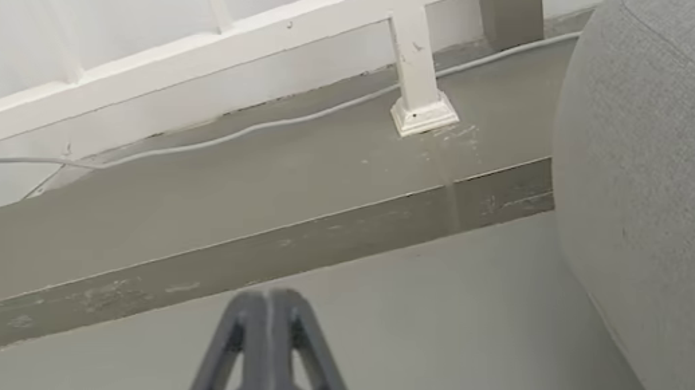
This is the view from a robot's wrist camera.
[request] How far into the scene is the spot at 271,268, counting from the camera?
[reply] 78.9 cm.
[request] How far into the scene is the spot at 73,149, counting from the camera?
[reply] 104.4 cm.
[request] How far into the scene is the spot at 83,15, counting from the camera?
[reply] 95.7 cm.
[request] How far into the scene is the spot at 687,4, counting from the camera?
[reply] 42.0 cm.
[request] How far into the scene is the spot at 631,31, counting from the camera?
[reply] 44.4 cm.
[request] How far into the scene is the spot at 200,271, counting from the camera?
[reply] 78.1 cm.
